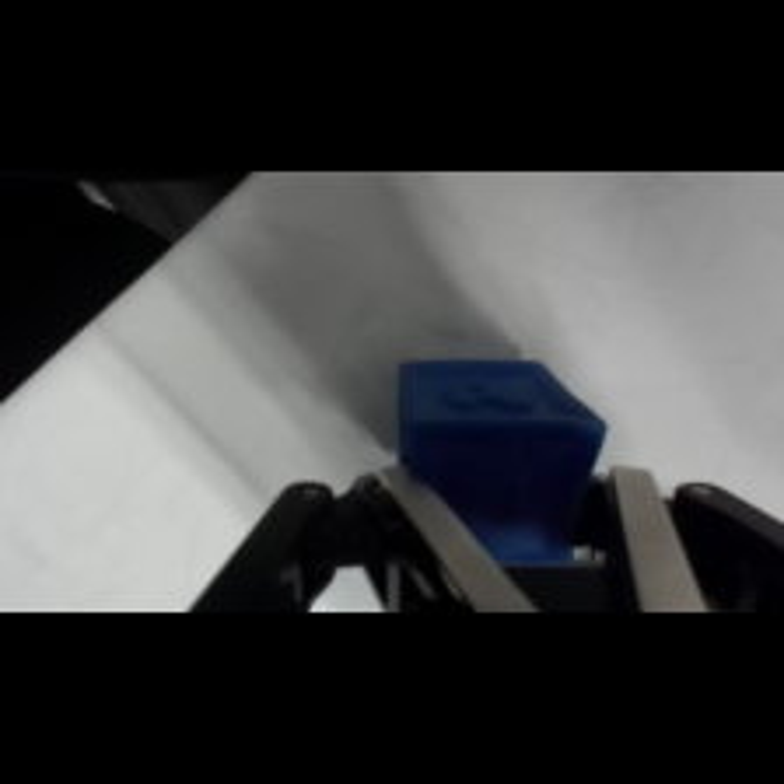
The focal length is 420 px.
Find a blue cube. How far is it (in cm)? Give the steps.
Pixel: (509, 446)
Opposite edges: (404, 462), (593, 462)
Size in the image = 593 - 404 = 189 px
Physical size ~ 5.1 cm
Depth = focal length * physical size / size in the image = 420 * 5.1 / 189 = 11.3 cm
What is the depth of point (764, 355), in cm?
17.6
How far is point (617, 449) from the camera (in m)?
0.19
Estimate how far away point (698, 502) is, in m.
0.10
